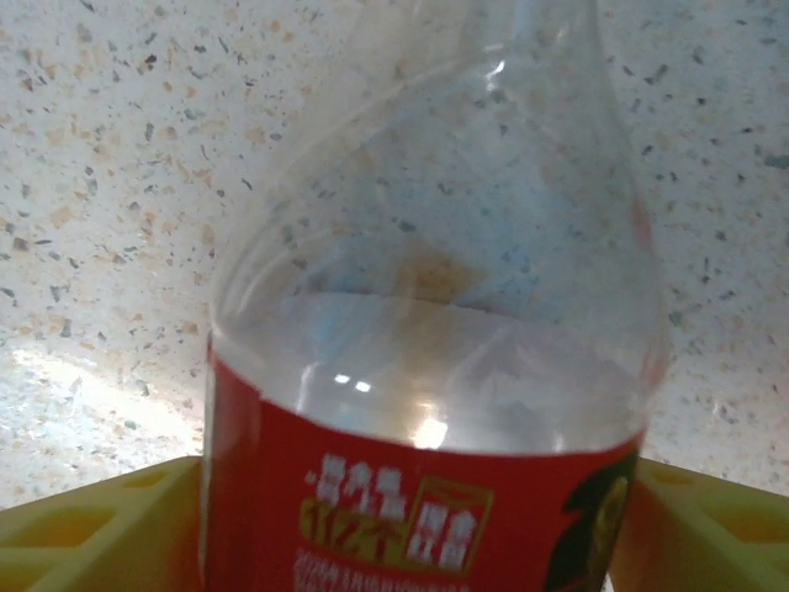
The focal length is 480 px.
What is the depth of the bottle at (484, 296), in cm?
11.8
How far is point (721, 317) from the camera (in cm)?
12.4
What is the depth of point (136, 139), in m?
0.104
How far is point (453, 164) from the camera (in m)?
0.110
